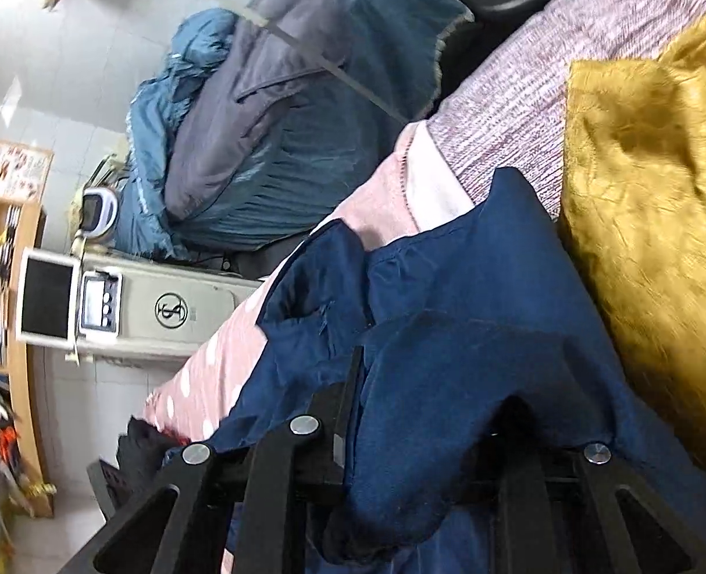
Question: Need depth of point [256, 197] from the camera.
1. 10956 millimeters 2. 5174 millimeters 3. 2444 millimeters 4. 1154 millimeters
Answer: 4

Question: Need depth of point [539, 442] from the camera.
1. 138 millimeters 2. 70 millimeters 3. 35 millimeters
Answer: 2

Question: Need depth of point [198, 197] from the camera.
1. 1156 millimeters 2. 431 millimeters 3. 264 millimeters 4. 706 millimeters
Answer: 1

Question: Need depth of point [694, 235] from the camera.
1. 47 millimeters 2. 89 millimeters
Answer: 2

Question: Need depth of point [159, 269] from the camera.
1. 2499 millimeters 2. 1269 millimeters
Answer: 2

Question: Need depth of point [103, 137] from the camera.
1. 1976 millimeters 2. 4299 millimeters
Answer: 1

